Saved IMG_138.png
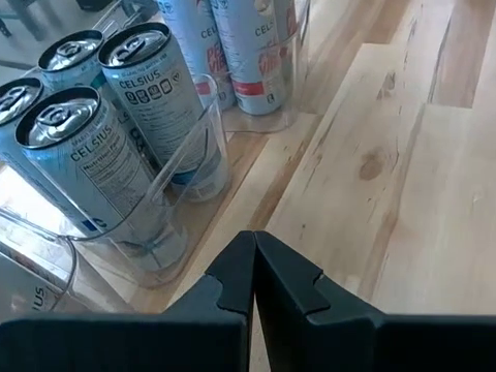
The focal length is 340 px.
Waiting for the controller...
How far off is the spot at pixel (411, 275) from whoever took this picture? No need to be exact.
25 centimeters.
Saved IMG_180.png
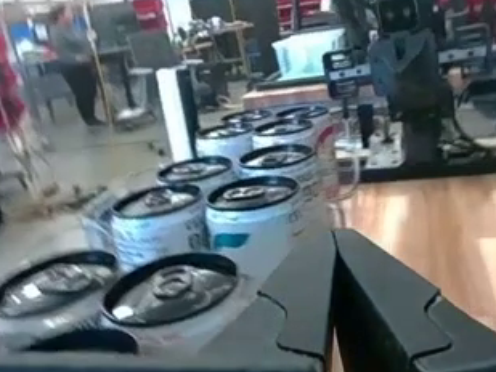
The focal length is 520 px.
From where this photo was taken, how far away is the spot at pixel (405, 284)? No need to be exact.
8 centimeters.
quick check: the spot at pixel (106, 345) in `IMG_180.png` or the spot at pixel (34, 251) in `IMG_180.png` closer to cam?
The spot at pixel (106, 345) in `IMG_180.png`.
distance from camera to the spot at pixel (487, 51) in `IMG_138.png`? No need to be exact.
38 centimeters.
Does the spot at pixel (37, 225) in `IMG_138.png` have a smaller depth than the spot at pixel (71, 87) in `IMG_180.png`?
Yep.
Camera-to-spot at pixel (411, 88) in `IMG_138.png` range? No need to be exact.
37 centimeters.
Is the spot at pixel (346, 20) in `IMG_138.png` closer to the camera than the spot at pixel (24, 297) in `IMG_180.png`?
Nope.
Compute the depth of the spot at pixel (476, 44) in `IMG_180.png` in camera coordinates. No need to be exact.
54 centimeters.
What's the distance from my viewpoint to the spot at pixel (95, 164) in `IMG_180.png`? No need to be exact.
412 centimeters.
